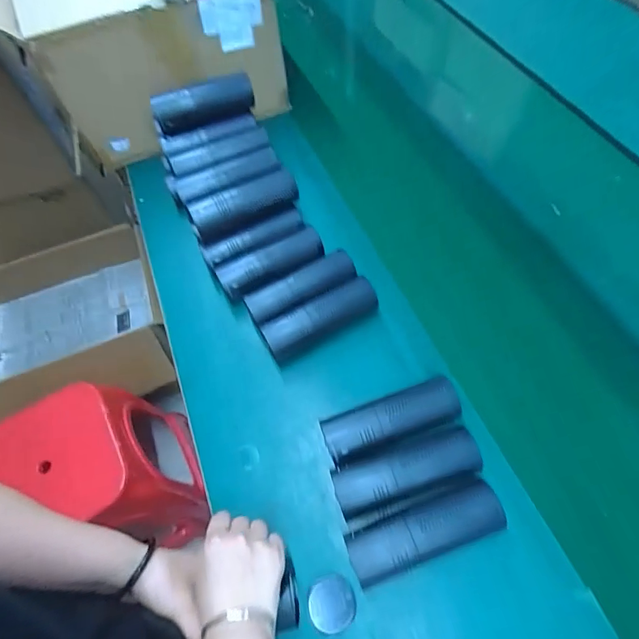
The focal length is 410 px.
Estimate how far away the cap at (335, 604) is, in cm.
43.5
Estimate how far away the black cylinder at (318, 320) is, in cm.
58.5
